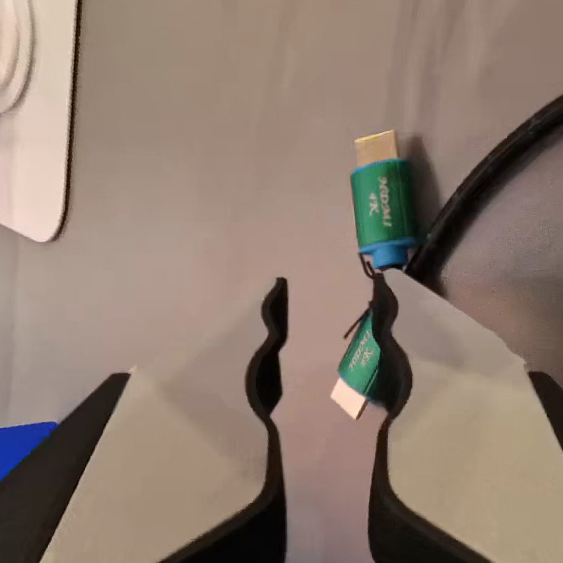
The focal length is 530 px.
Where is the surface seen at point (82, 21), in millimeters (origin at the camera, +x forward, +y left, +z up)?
(309, 104, 137)

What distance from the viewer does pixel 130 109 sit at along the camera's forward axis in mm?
282

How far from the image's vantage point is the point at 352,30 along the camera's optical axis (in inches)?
7.43

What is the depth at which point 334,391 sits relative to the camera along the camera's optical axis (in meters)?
0.198

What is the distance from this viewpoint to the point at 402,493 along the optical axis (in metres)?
0.069

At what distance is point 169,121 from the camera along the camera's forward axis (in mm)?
261

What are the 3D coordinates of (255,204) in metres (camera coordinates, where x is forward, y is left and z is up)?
(0.223, 0.009, 0.030)

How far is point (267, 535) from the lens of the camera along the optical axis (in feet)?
0.229

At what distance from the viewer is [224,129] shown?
0.235 metres

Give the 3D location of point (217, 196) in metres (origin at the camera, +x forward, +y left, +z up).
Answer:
(0.239, 0.026, 0.036)

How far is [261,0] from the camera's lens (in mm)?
218

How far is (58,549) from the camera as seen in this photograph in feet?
0.215
